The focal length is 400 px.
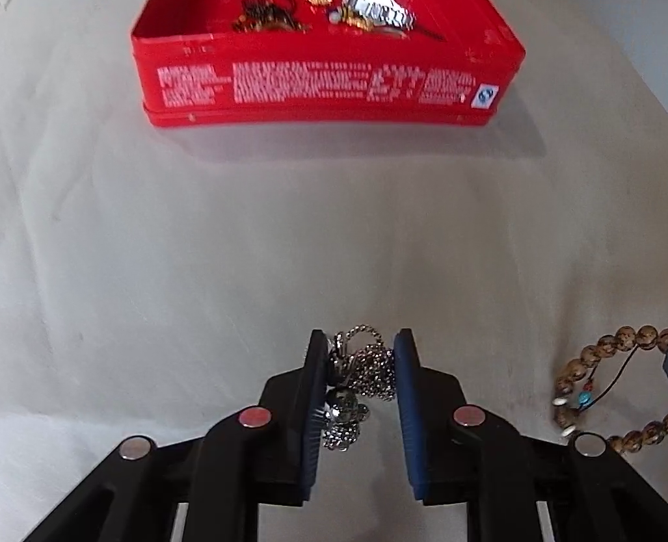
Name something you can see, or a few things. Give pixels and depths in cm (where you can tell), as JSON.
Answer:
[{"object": "open red tin box", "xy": [328, 88], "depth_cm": 22.0}, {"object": "silver ball-chain necklace", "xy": [356, 374]}]

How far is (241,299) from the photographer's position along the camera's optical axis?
0.188 metres

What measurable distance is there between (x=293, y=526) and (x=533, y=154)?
0.283 m

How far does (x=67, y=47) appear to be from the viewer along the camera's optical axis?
0.251m

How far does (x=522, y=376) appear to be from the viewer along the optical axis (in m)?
0.190

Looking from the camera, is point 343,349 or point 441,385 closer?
point 441,385

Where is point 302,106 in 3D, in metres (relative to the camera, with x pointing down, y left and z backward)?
(-0.100, 0.021, -0.230)

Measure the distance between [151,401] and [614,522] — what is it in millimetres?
174

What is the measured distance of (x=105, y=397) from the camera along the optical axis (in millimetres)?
157

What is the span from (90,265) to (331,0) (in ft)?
1.006

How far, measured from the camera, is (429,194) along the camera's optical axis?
23.2 cm

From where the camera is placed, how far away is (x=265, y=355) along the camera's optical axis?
0.586 ft

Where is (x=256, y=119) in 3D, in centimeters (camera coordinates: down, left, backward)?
(-9.4, 5.0, -23.4)

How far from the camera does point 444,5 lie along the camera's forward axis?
0.307 metres

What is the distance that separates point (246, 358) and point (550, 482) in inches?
5.52

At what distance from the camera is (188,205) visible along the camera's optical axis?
0.205 m

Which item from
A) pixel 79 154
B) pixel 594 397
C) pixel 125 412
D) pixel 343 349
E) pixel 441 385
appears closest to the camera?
pixel 441 385

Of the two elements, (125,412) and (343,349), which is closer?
(343,349)
